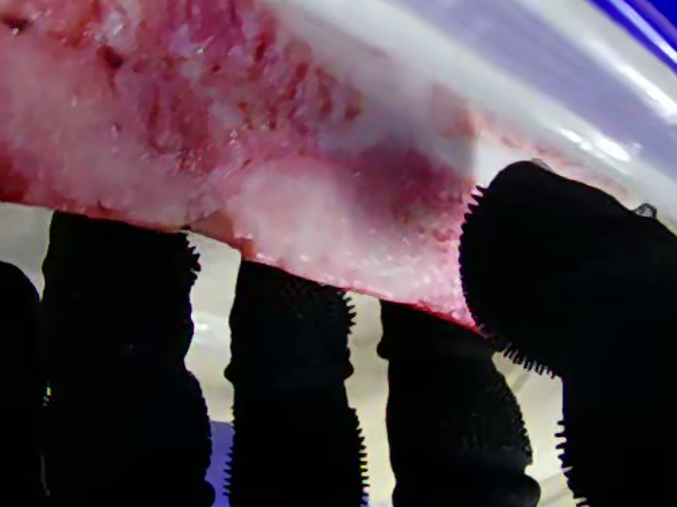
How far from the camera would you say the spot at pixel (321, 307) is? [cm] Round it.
12 cm.

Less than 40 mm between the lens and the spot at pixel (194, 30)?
No.

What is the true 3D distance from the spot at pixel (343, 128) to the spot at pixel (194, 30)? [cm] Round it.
3 cm.

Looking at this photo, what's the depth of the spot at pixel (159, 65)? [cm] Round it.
10 cm.

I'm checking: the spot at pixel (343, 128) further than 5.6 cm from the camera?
Yes.

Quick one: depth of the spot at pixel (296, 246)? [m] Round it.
0.12 m.

